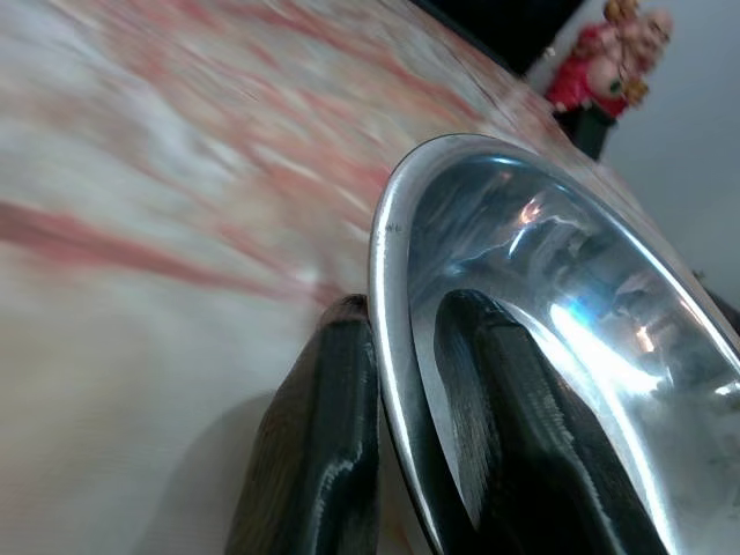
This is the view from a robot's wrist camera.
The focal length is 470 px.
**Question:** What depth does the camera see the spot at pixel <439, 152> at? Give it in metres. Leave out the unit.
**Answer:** 0.128

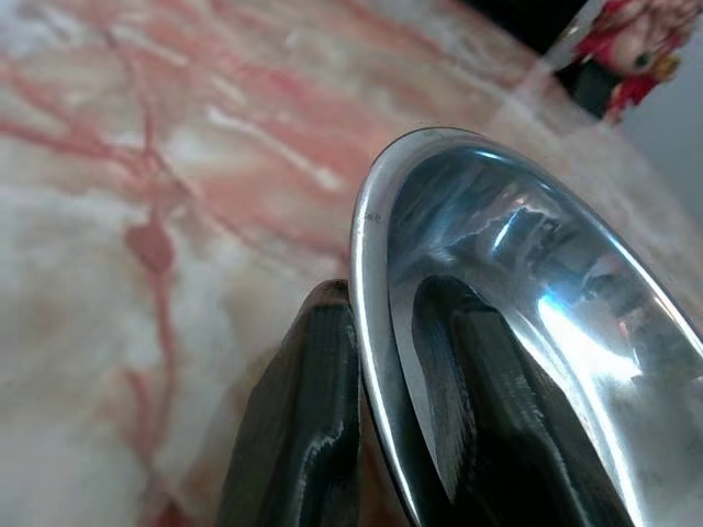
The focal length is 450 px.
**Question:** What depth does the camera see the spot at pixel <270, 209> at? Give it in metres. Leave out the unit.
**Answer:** 0.188

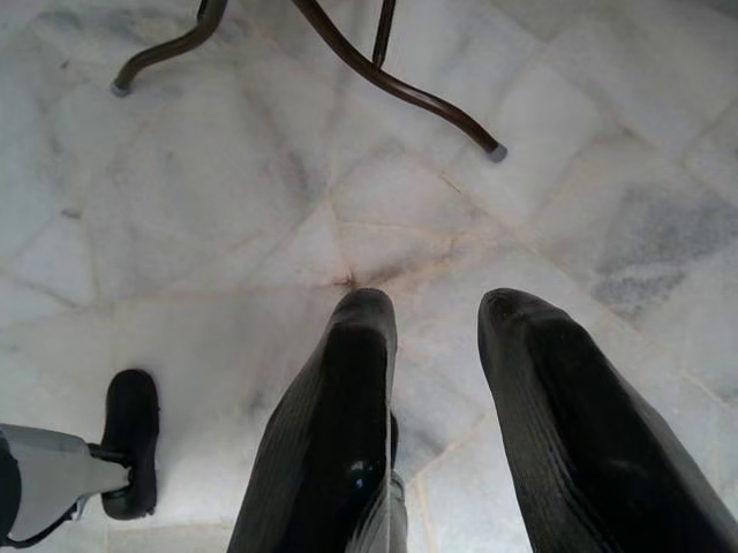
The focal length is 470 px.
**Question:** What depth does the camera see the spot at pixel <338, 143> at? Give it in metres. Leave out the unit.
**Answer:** 0.749

